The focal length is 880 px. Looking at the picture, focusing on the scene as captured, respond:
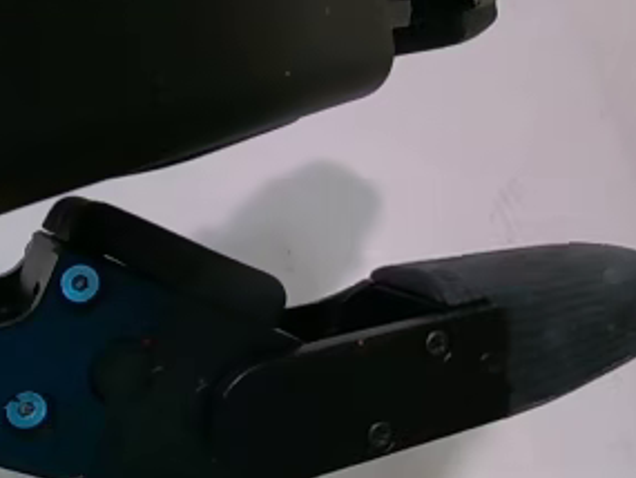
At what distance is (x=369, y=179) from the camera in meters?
0.377

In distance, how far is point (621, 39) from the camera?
2.048 feet

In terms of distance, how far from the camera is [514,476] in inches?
15.57

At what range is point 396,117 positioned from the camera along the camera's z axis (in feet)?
1.327

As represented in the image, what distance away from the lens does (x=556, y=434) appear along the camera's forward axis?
0.433 metres

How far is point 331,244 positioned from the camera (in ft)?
1.132
